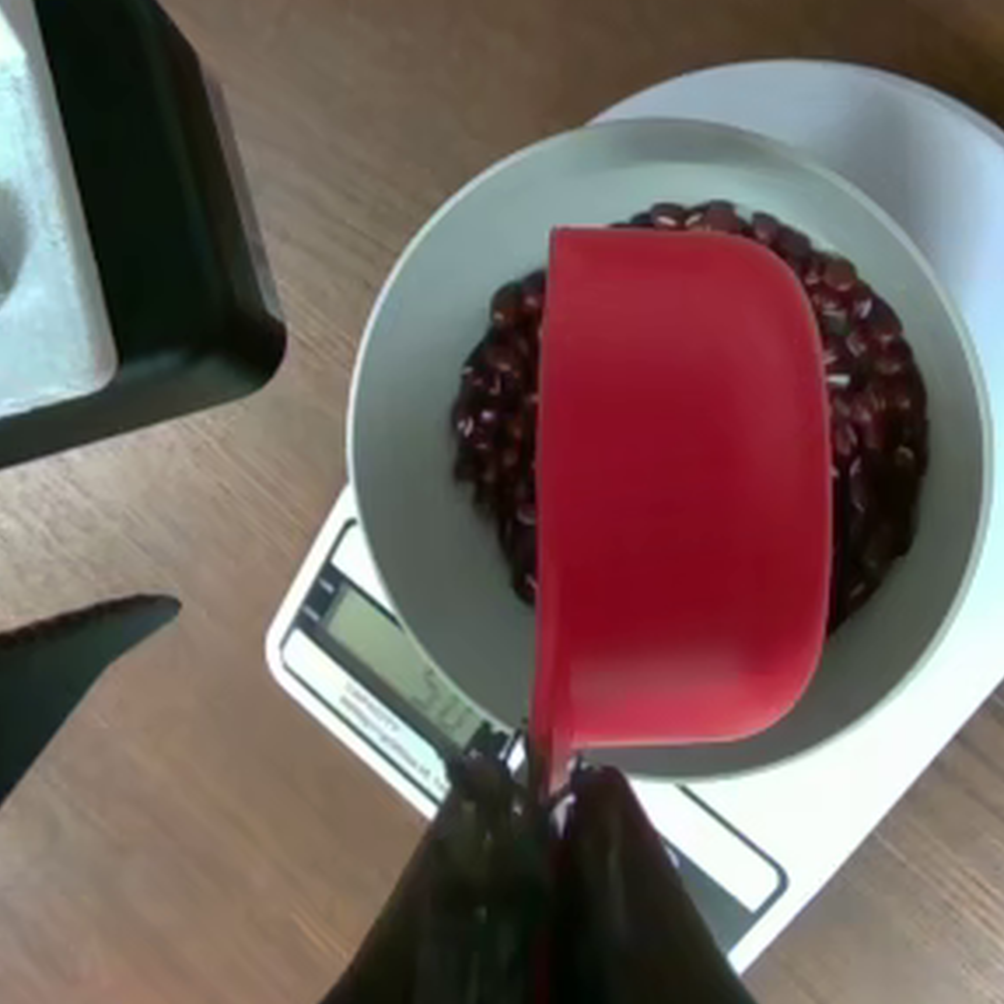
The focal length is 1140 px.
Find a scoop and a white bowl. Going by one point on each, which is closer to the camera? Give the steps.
Scoop: pixel (683, 383), depth: about 10.2 cm
White bowl: pixel (589, 176), depth: about 21.9 cm
Comparison: 10.2 < 21.9
Answer: scoop
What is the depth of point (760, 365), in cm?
10.4
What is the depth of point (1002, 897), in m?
0.270
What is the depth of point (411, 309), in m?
0.224
